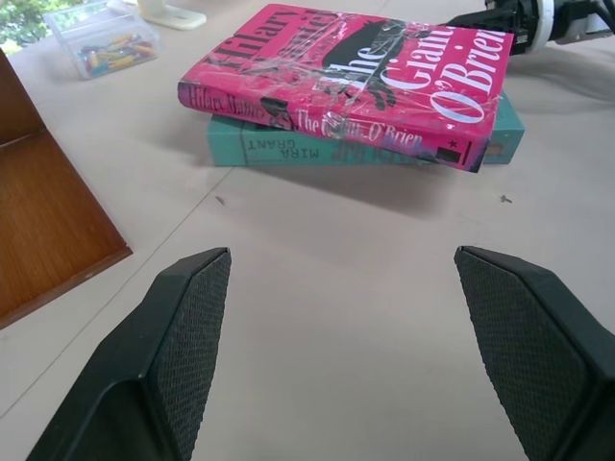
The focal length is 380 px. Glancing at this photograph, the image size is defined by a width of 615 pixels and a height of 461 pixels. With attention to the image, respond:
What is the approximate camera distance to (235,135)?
0.921 ft

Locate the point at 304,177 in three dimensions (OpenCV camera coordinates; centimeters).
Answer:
(-0.3, -4.3, 29.7)

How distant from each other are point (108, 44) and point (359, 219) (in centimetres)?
35.5

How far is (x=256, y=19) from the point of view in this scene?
0.346 meters

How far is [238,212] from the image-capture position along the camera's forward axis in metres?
0.277

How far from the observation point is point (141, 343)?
6.1 centimetres

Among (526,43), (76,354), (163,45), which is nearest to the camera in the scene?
(76,354)

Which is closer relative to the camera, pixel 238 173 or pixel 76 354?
pixel 76 354

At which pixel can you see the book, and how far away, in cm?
(383, 67), 27.5 cm

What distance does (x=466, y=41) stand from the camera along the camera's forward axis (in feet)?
0.953

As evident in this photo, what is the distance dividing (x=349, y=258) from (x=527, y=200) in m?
0.145

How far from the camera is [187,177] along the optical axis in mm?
300

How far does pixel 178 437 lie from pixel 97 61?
1.495ft

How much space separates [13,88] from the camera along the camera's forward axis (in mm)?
298

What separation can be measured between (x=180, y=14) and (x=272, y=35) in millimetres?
234

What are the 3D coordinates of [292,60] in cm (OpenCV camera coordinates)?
(-1.2, -13.5, 29.4)

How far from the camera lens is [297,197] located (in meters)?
0.285

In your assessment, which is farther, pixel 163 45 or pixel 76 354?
pixel 163 45
